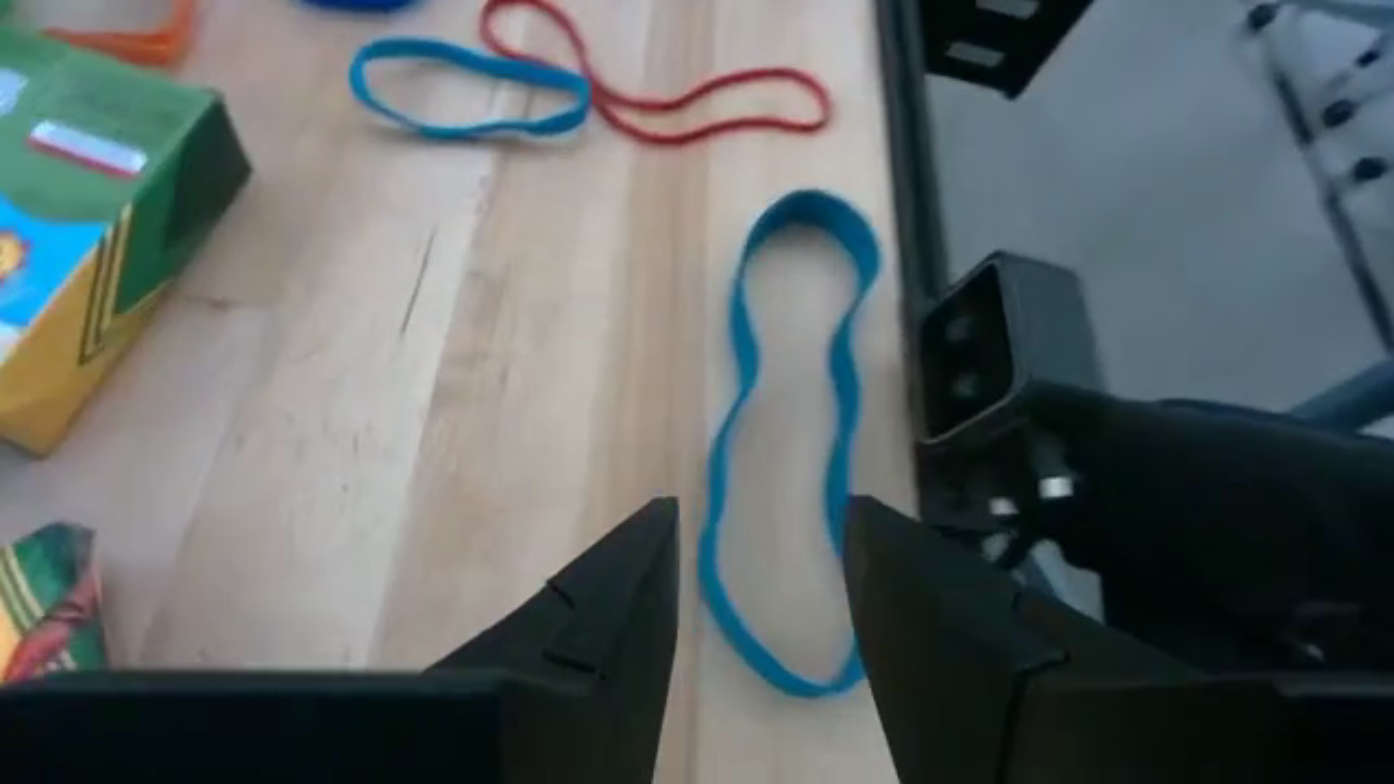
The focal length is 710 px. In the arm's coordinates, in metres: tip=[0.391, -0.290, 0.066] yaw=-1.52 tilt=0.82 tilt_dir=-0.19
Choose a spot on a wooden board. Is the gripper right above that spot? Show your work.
Wooden board: pixel (447, 390)
Going straight down, the gripper lands at: (669, 601)
Error right in the picture ≈ -0.060 m
Error up in the picture ≈ 0.052 m
Picture right, in the arm's axes = (cos(yaw), sin(yaw)) = (cos(-1.52), sin(-1.52)) = (0.051, -0.999)
Picture up, in the arm's axes = (-sin(yaw), cos(yaw)) = (0.999, 0.051)
Move = error right × picture right + error up × picture up = -0.060 × (0.051, -0.999) + 0.052 × (0.999, 0.051) = (0.049, 0.063) m
Target = tip + move = (0.391, -0.290) + (0.049, 0.063) = (0.440, -0.227) m
Length of the move = √(0.049² + 0.063²) = 0.080 m
Lined up (within 0.02 m)? 0.080 ≥ 0.02, so no
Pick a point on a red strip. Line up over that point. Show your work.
Red strip: pixel (606, 96)
Going straight down, the gripper lands at: (669, 601)
Error right in the picture ≈ -0.025 m
Error up in the picture ≈ 0.171 m
Picture right, in the arm's axes = (cos(yaw), sin(yaw)) = (cos(-1.52), sin(-1.52)) = (0.051, -0.999)
Picture up, in the arm's axes = (-sin(yaw), cos(yaw)) = (0.999, 0.051)
Move = error right × picture right + error up × picture up = -0.025 × (0.051, -0.999) + 0.171 × (0.999, 0.051) = (0.170, 0.034) m
Target = tip + move = (0.391, -0.290) + (0.170, 0.034) = (0.561, -0.256) m
Length of the move = √(0.170² + 0.034²) = 0.173 m
Lined up to begin with (within 0.02 m)? 0.173 ≥ 0.02, so no
